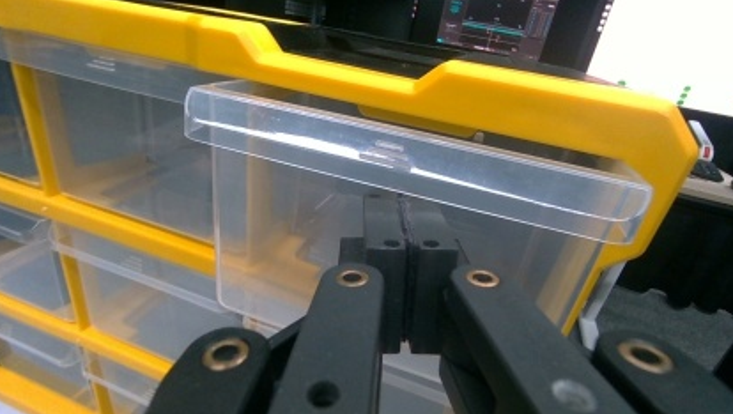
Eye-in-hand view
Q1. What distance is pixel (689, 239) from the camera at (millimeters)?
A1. 1644

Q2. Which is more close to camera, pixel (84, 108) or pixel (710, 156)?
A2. pixel (84, 108)

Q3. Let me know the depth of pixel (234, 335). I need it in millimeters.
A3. 62

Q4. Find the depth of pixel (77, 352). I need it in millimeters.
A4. 246

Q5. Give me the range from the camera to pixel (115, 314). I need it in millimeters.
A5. 226

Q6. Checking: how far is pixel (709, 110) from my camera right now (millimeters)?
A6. 1174

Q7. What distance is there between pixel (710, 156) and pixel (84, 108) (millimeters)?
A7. 1565

